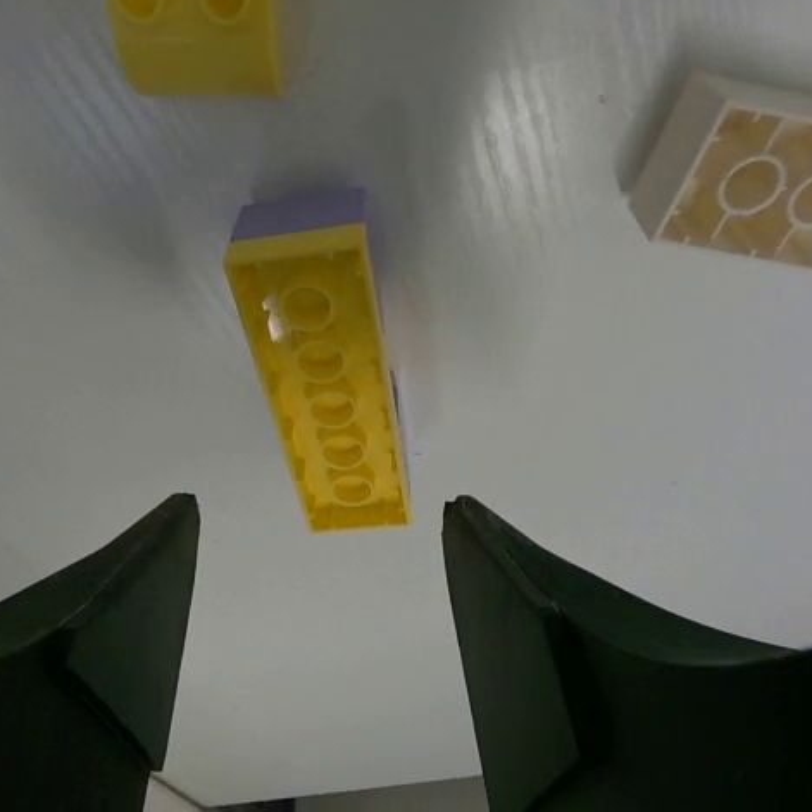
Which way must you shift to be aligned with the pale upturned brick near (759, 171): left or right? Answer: Right.
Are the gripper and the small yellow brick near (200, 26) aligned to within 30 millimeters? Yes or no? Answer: No.
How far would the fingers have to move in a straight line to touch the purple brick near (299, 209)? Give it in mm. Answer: Approximately 71 millimeters.
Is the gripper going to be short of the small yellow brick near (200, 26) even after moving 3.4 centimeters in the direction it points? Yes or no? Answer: Yes.
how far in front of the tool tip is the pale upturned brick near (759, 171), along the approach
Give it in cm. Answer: Approximately 4.7 centimeters.
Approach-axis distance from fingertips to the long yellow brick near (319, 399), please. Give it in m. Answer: Approximately 0.037 meters.
